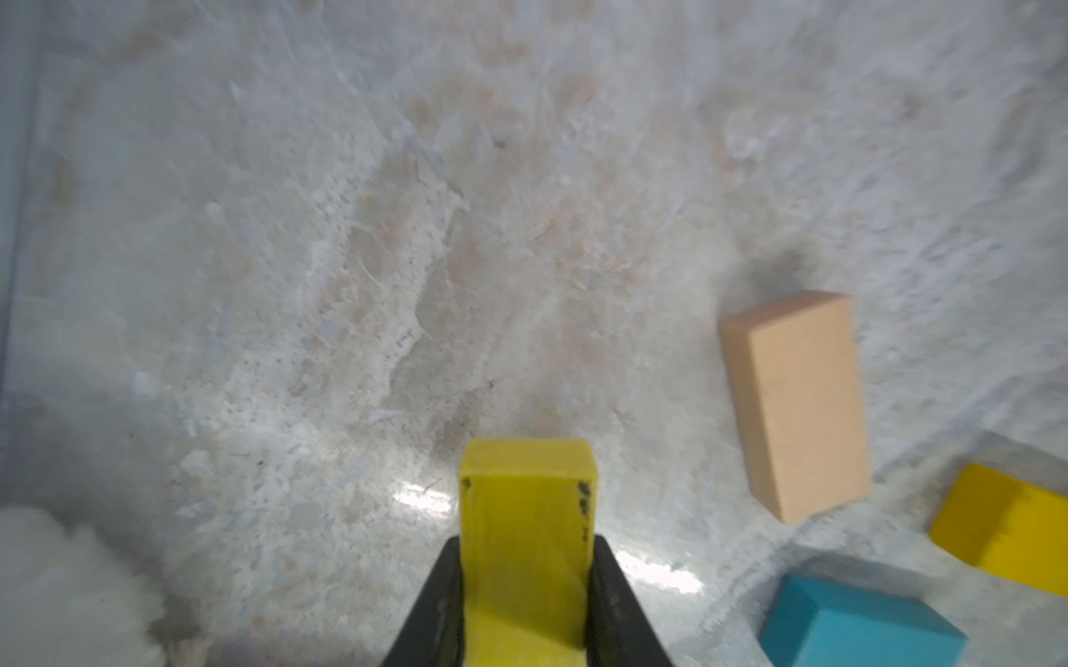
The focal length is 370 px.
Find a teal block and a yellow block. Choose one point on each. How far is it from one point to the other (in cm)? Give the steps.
Teal block: pixel (832, 626), depth ≈ 11.9 cm
Yellow block: pixel (528, 482), depth ≈ 7.5 cm
Offset in the image plane ≈ 11.4 cm
Depth offset = 11.9 - 7.5 = 4.4 cm
Distance = sqrt(offset in the image plane^2 + depth offset^2) = sqrt(11.4^2 + 4.4^2) = 12.2 cm
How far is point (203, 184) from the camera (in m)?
0.096
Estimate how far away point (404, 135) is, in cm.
9.7
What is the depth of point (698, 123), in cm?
10.1
